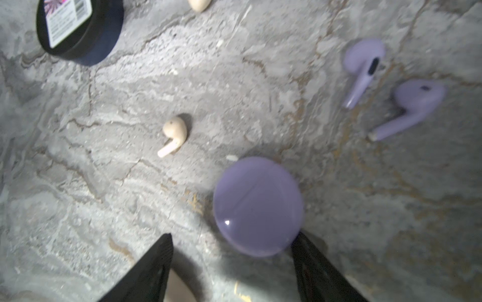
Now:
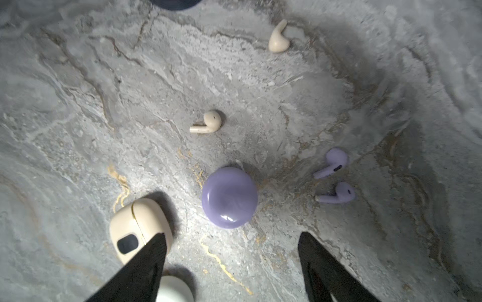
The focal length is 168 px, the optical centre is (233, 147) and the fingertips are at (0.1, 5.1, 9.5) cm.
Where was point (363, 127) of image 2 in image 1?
out of view
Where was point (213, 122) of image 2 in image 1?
[173, 128]
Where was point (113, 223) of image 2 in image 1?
out of view
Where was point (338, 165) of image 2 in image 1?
[372, 61]
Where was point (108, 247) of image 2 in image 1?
out of view
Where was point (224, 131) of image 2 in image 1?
[196, 132]
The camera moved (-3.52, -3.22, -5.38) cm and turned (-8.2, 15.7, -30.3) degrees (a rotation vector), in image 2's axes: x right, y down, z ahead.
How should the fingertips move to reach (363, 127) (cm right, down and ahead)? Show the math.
Match in image 1: out of view, so can't triangulate
Depth ≈ 16.2 cm
Right of the camera = (x − centre x) × depth ÷ focal length = (363 − 233) × 16.2 ÷ 168 = 12.5 cm
Down from the camera = (y − centre y) × depth ÷ focal length = (127 − 147) × 16.2 ÷ 168 = -1.9 cm
Offset = (right, down, depth) − fingertips = (12.5, -1.9, 16.2) − (0.1, 5.1, 9.5) = (12.4, -7.0, 6.7) cm
Between the fingers? no
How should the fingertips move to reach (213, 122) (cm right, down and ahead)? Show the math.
Match in image 1: (173, 128)
Lens distortion: small
With the camera's turn undone = (173, 128) rotated by (8.2, -15.7, 30.3) degrees = (142, 53)
Shift in x = 142 − 213 = -71 px
Pixels from centre = 142 − 233 = -91 px
Depth = (focal length × move right − pixels from centre × move ahead) ÷ shift = (168 × (-3.52) − (-91) × (-5.38)) ÷ (-71) = (-591.36 − 489.58) ÷ (-71) = -1080.94 ÷ (-71) = 15.2 cm
Right of the camera ≈ -1.8 cm
Down from the camera ≈ -2.1 cm
Offset = (right, down, depth) − fingertips = (-1.8, -2.1, 15.2) − (0.1, 5.1, 9.5) = (-1.9, -7.2, 5.7) cm
Between the fingers? no
